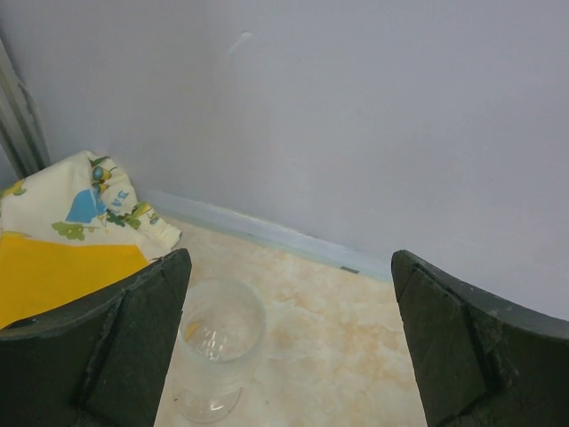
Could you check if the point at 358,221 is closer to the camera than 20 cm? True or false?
False.
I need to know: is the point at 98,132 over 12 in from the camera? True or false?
True.
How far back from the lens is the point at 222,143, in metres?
I'd estimate 0.410 m.
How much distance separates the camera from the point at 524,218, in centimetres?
It's roughly 39.7 cm from the lens.
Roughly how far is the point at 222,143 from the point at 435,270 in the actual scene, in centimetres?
Estimated: 33.6 cm.
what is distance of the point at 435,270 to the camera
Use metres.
Approximately 0.115 m.
